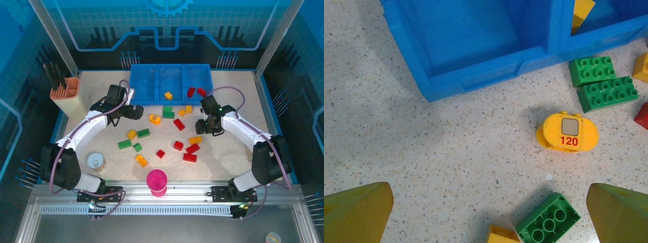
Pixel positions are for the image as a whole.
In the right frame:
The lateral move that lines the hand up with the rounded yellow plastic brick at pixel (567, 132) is 0.087 m right.
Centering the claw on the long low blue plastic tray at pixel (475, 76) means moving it 0.015 m left and 0.020 m up.
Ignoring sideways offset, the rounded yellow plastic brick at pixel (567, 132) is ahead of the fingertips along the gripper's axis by 0.123 m.
